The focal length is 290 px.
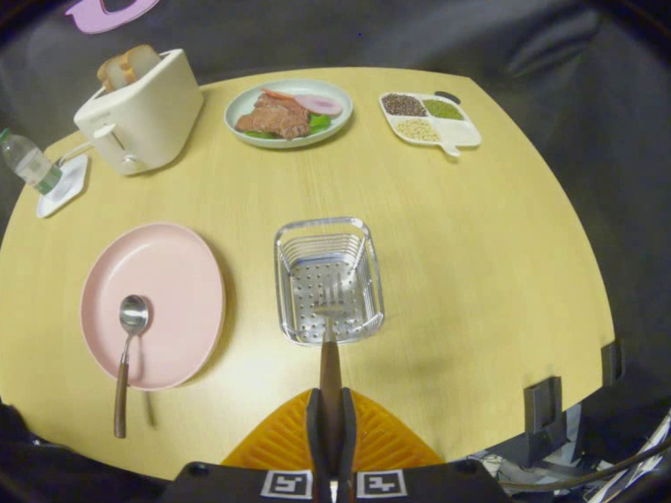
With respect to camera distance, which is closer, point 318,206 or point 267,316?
point 267,316

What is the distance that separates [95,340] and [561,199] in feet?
2.459

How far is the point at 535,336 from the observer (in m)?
0.281

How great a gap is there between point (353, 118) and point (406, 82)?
208 mm

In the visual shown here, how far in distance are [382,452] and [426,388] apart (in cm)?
21.2

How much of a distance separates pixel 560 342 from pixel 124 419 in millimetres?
527

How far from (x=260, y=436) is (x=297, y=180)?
0.344 m

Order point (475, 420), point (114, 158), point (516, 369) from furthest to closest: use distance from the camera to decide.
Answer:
point (114, 158) → point (516, 369) → point (475, 420)

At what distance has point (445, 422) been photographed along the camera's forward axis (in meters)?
0.237

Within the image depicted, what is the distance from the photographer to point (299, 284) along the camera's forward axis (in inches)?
11.62

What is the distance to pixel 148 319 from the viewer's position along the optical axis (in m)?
0.278

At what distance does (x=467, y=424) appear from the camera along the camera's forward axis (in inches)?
9.22

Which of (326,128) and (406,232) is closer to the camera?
(406,232)

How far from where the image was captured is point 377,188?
37.0 cm

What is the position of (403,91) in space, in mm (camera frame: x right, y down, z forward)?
(132, -367, 480)

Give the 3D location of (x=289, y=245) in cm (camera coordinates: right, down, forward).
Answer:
(-3.9, -0.6, 24.3)

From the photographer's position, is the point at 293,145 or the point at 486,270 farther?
the point at 293,145

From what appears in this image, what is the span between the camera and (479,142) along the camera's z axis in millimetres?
405

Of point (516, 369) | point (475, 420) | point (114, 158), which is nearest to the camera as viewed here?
point (475, 420)

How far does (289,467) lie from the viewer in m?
0.066

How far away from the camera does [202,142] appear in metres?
0.409

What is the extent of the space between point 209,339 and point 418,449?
25.2 cm

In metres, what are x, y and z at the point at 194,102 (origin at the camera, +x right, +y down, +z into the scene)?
(-0.246, -0.314, 0.407)
